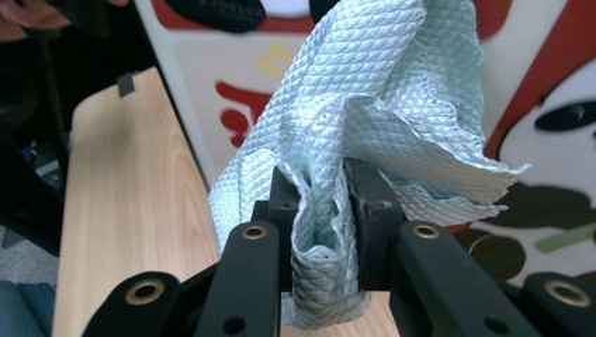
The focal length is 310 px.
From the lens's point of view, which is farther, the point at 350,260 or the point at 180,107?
the point at 180,107

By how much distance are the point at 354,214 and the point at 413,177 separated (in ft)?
0.078

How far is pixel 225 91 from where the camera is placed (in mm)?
152

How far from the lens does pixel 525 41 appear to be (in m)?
0.092

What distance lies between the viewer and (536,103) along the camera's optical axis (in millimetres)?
101

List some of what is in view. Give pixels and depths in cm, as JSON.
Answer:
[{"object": "panda board", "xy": [534, 84], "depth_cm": 9.8}]

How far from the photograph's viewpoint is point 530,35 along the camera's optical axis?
91mm

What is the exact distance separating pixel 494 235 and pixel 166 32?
18.1cm

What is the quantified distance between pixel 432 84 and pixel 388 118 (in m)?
0.017

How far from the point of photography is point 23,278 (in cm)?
109.6

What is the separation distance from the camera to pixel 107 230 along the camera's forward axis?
276mm

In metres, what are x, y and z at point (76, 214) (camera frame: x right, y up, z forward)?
(-0.216, -0.044, 0.297)

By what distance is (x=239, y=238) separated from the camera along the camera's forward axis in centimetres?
6.9

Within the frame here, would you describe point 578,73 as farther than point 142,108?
No

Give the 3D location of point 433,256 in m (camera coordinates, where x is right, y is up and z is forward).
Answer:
(0.029, -0.018, 0.064)

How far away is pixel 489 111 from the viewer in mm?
109

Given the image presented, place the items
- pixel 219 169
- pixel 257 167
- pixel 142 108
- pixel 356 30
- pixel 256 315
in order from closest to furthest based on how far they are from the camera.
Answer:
1. pixel 256 315
2. pixel 356 30
3. pixel 257 167
4. pixel 219 169
5. pixel 142 108

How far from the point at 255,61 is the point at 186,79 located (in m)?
0.044
